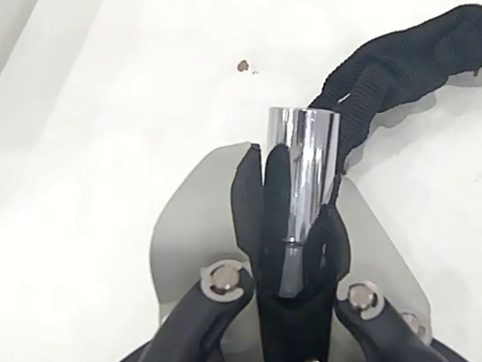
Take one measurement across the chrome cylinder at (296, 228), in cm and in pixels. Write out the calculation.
Physical size: about 5.0 cm
Endpoints: (291, 296), (305, 109)
Apparent size = sqrt((305 - 291)^2 + (296 - 109)^2) = 188 px
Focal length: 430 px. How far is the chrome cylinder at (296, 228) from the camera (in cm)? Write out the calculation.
Distance from the camera = focal length * physical size / apparent size = 430 * 5.0 / 188 = 11.4 cm
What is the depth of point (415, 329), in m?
0.09
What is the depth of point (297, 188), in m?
0.11
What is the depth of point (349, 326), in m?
0.09
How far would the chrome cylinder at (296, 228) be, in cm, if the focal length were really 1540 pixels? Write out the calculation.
Distance from the camera = focal length * physical size / apparent size = 1540 * 5.0 / 188 = 41.0 cm
